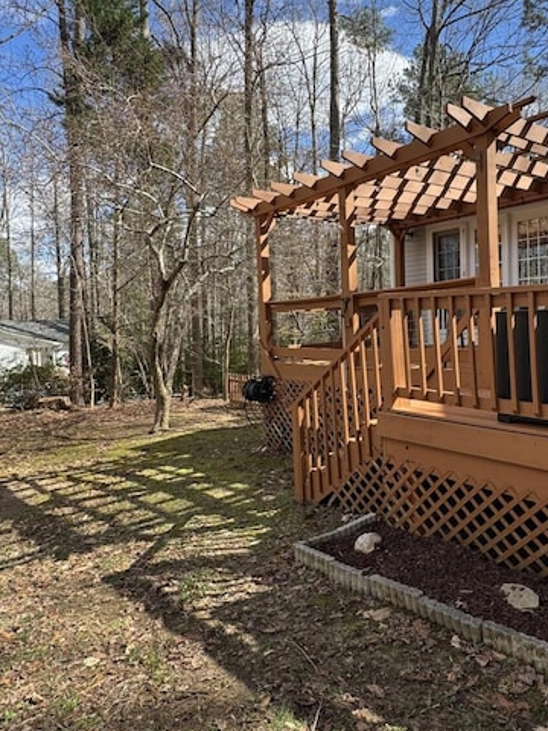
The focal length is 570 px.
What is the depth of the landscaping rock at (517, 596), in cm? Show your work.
Opposite edges: (500, 587), (538, 608)
Real size ~ 24.6 cm
Size in pixels = sqrt((538 - 500)**2 + (608 - 587)**2) = 43 px
Distance = focal length * real size / size in pixels = 570 * 24.6 / 43 = 326.1 cm
